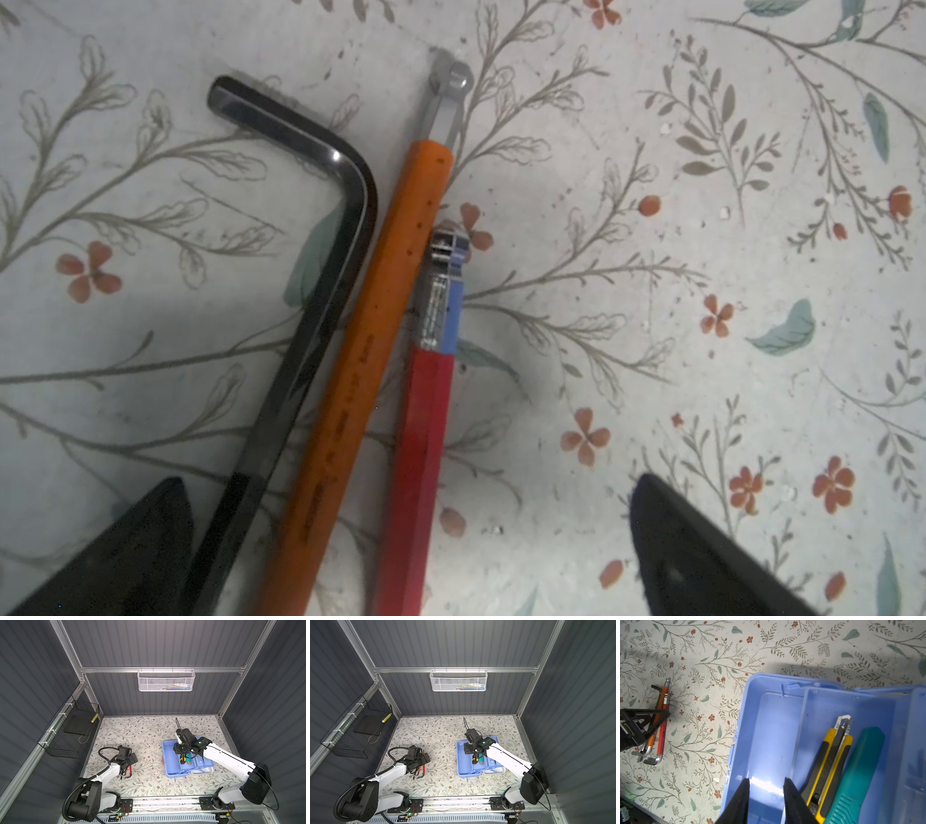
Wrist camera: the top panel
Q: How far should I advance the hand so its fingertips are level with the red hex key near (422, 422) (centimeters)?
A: 1.5 centimeters
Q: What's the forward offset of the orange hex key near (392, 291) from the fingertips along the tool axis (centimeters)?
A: 2.8 centimeters
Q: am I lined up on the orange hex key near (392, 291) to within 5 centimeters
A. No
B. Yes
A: B.
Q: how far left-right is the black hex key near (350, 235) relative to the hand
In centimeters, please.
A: left 1.3 centimeters
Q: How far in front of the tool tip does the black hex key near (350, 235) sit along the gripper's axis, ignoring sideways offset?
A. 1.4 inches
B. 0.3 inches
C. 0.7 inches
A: A.
